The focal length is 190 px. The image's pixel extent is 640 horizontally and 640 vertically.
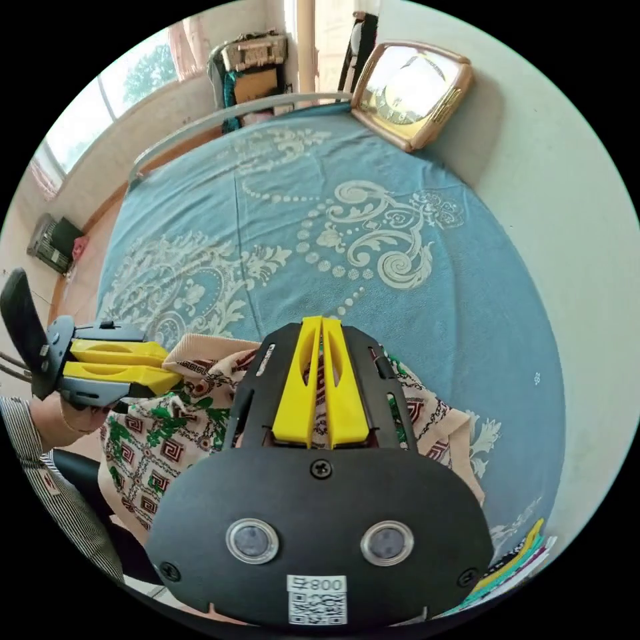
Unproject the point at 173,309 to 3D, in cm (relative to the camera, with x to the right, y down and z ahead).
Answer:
(-27.4, -3.0, 27.8)

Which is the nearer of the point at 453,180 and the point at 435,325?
the point at 435,325

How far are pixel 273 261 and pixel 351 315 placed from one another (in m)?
0.158

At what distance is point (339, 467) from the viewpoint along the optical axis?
0.045m

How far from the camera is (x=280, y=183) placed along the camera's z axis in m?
0.342

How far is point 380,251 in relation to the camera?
29.6cm

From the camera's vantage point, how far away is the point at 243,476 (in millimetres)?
41

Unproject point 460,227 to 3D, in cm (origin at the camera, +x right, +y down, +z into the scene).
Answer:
(30.4, -21.5, 30.7)

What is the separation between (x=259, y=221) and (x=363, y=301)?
0.252 metres

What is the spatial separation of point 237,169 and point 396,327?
1.795 feet

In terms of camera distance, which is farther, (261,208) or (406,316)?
(261,208)

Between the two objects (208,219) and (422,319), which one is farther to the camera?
(208,219)

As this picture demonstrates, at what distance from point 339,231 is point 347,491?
345 millimetres

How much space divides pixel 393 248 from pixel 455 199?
0.916ft

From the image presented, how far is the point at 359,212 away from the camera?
317 millimetres

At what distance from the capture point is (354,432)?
0.061 metres

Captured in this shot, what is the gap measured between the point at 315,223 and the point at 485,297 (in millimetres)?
352

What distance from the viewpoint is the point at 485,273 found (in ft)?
0.921

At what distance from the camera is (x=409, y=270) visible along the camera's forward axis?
0.937 feet

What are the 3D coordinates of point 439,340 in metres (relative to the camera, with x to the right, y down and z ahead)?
(0.182, 0.022, 0.256)

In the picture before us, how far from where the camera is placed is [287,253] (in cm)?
29.9
